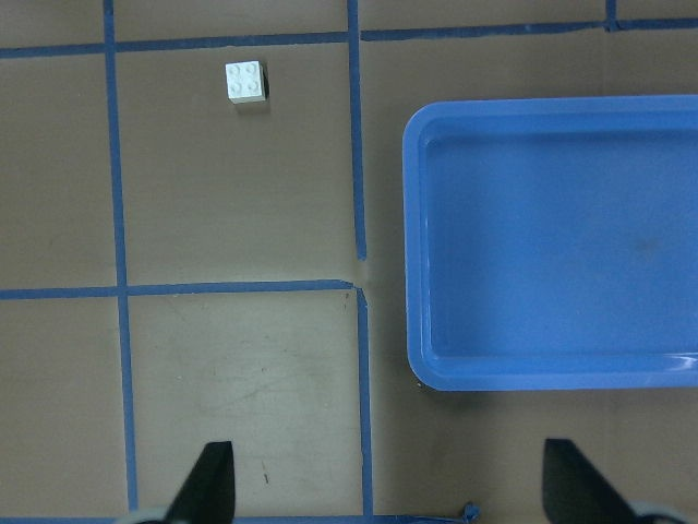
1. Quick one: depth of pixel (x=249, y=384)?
Depth: 50.8 centimetres.
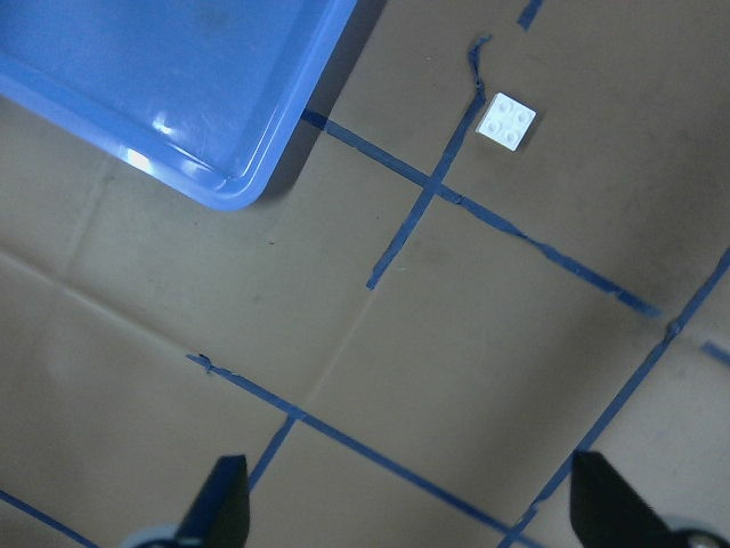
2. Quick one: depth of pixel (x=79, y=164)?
Depth: 45.0 centimetres.
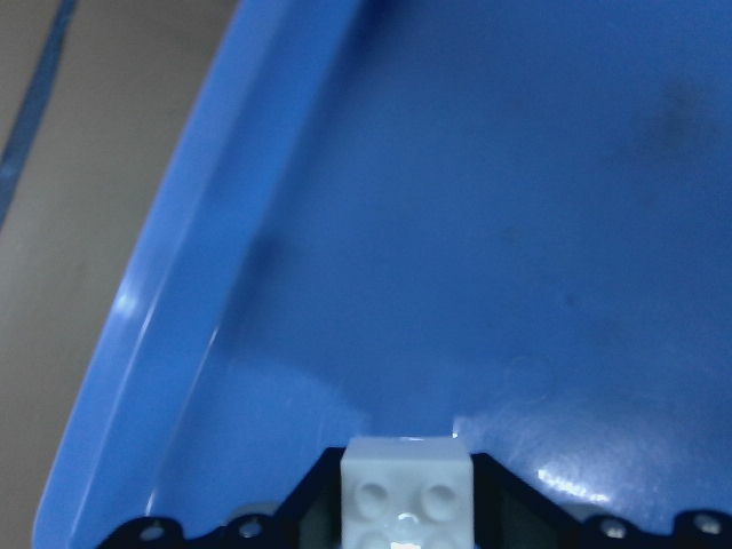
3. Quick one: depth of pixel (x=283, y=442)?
Depth: 19.2 centimetres.
